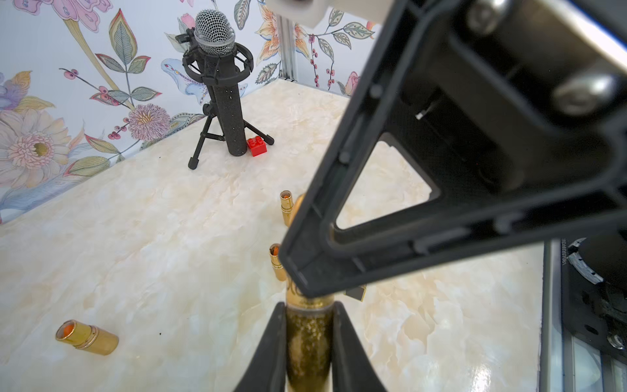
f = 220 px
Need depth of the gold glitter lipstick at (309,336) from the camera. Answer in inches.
The gold glitter lipstick at (309,336) sits about 3.1 in away.
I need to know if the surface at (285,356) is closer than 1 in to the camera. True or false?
false
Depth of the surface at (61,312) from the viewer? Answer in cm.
Approximately 27.2 cm.
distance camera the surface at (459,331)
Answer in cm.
Depth: 24.2 cm.
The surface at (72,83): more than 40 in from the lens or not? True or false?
false
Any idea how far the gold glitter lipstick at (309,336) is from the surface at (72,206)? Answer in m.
About 0.525 m.
